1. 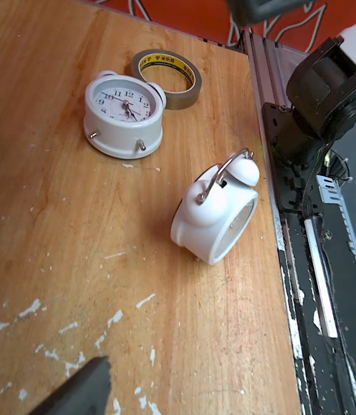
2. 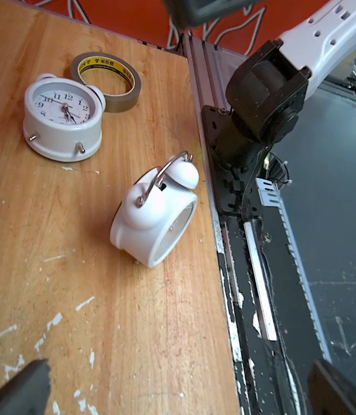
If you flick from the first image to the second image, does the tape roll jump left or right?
left
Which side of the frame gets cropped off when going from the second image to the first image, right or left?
right
